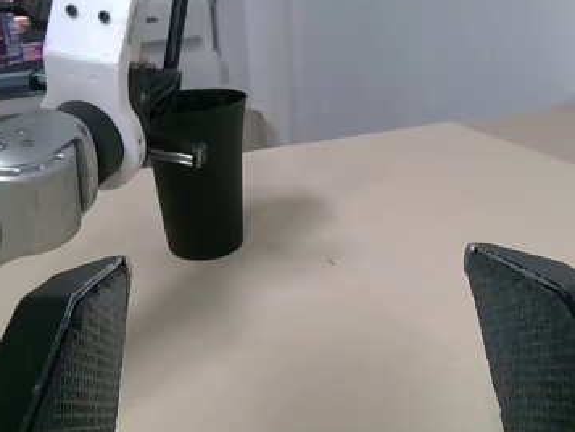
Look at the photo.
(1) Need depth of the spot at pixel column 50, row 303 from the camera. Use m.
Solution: Approximately 0.073m.
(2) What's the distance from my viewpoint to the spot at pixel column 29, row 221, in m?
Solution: Approximately 0.278m.
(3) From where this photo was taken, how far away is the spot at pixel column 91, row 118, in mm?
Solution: Approximately 323mm.
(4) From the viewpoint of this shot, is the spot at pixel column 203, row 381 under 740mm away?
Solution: Yes.
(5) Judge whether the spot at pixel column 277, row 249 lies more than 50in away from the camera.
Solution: No.
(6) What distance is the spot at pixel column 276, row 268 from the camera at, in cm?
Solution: Approximately 44.8cm.
